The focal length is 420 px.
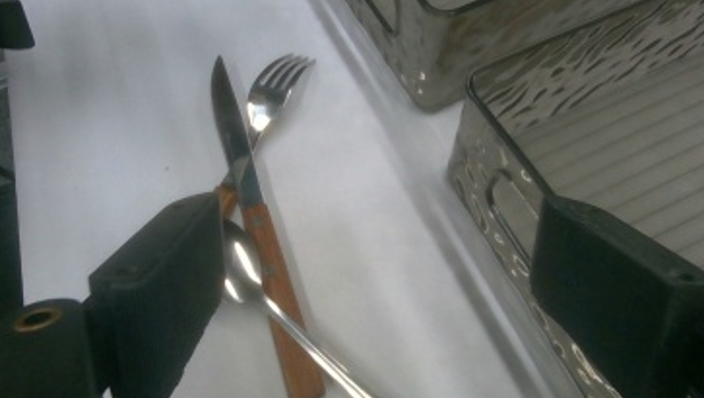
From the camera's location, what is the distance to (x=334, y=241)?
22.3 centimetres

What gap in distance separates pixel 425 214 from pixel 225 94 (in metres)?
0.140

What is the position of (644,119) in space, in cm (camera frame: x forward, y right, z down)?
(23.8, 16.3, -4.5)

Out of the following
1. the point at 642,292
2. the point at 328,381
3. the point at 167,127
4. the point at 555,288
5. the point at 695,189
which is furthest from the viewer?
the point at 167,127

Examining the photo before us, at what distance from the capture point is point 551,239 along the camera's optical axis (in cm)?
9.1

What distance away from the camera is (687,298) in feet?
0.210

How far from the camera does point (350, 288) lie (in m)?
0.213

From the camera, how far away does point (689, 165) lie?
0.225 metres

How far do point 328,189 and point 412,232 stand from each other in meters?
0.051

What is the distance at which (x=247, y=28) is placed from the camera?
0.932 feet

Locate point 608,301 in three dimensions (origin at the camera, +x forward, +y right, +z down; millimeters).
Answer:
(77, 46, 18)

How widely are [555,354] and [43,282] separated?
0.262 meters

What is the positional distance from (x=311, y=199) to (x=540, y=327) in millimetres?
129

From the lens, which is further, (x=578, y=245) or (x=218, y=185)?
(x=218, y=185)

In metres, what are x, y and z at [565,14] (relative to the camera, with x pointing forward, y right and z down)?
(0.217, 0.110, -0.095)

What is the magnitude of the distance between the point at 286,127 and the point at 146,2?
0.158m

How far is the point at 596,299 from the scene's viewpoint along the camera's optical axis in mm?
80

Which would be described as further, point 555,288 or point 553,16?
point 553,16

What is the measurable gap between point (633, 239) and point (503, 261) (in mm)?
135

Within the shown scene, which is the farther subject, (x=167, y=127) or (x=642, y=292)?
(x=167, y=127)

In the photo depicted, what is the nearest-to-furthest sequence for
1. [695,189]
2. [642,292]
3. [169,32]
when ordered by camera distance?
[642,292] → [695,189] → [169,32]

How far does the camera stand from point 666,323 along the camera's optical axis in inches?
2.60

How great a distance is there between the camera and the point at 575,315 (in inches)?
3.35
